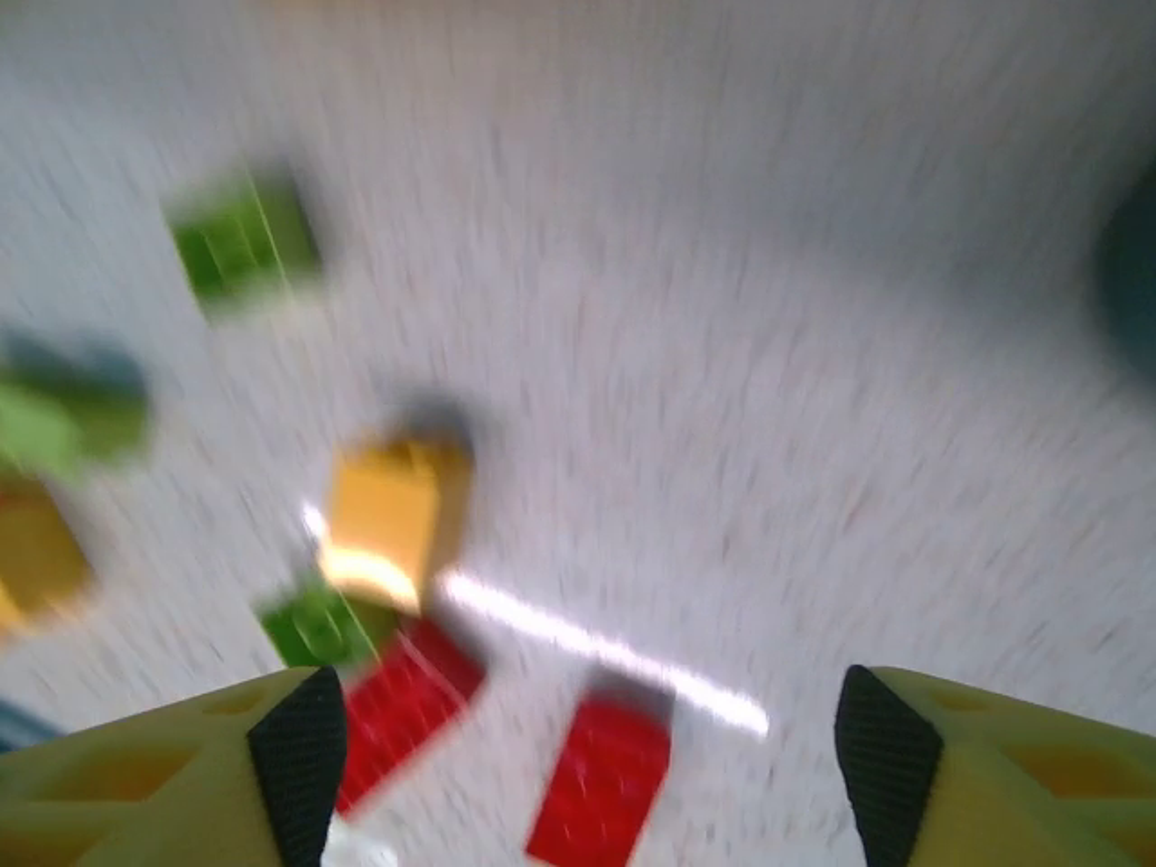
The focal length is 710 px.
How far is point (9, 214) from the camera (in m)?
0.242
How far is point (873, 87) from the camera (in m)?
0.189
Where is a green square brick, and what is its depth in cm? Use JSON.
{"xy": [322, 627], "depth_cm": 21.9}
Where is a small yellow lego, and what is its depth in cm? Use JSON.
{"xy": [46, 573], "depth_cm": 24.1}
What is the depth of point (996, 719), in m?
0.073
